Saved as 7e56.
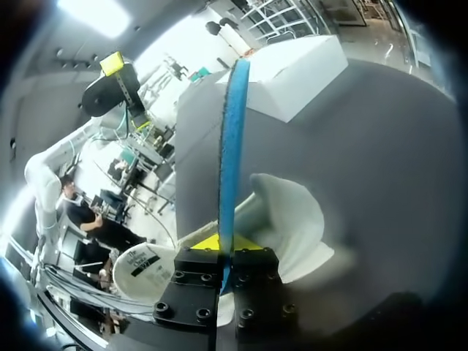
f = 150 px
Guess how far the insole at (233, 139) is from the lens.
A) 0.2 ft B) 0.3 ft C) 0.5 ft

A

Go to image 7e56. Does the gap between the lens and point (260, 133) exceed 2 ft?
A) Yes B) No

B

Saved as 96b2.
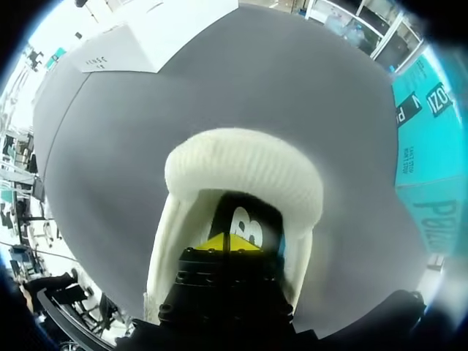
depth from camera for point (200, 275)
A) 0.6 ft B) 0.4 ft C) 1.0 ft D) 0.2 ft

D

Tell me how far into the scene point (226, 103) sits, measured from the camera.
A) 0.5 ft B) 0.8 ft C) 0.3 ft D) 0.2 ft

A

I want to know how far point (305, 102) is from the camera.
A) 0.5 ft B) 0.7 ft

A

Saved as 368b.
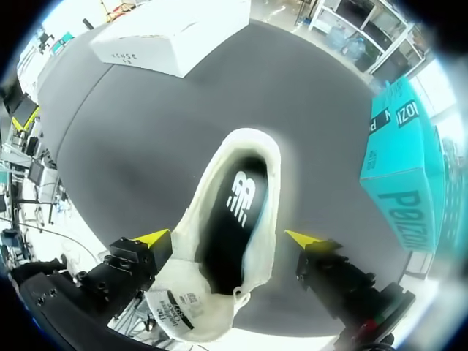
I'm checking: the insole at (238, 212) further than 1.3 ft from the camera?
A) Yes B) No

B

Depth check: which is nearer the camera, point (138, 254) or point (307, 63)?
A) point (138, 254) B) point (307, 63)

A

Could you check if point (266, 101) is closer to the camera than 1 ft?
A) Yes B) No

A

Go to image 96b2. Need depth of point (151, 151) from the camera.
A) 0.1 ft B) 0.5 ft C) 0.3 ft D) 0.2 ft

B

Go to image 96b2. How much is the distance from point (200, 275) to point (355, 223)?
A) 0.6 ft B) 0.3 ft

A

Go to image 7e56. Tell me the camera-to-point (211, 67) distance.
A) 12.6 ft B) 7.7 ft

A

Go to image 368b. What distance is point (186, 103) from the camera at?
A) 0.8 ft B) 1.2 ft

A

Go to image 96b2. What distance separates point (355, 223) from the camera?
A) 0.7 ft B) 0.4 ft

B

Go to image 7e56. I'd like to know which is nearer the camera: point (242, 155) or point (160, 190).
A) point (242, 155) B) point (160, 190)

A

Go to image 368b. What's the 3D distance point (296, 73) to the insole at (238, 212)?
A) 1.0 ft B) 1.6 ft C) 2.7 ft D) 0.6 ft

A

